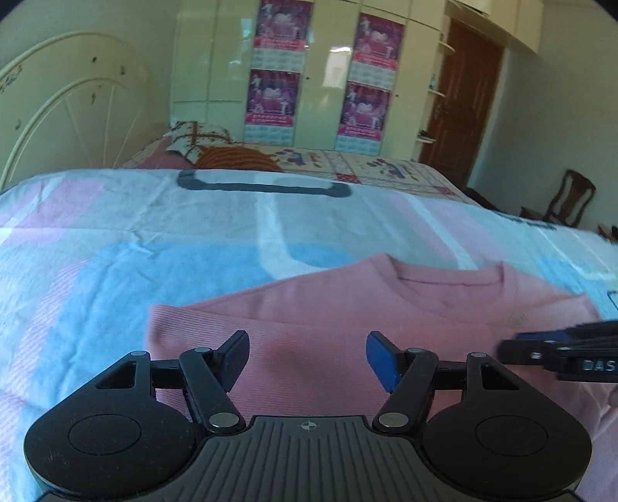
the spot at pixel (553, 289) depth estimate - 1 foot.
the spot at pixel (448, 99) depth beyond the spot at pixel (203, 134) - 4 feet.
farther from camera (the spot at pixel (468, 58) vs the spot at pixel (111, 340)) - The spot at pixel (468, 58).
the spot at pixel (367, 98) distance from viewpoint - 7 feet.
